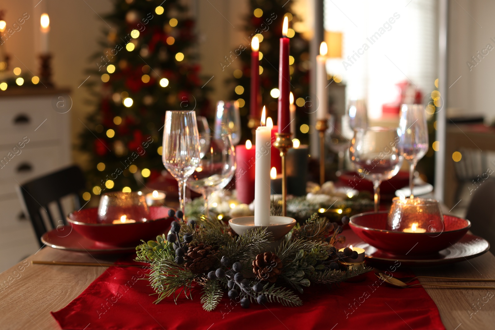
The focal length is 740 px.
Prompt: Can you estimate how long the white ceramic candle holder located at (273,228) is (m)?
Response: 0.10

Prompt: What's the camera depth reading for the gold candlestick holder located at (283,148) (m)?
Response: 1.35

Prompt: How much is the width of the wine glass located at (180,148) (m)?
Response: 0.07

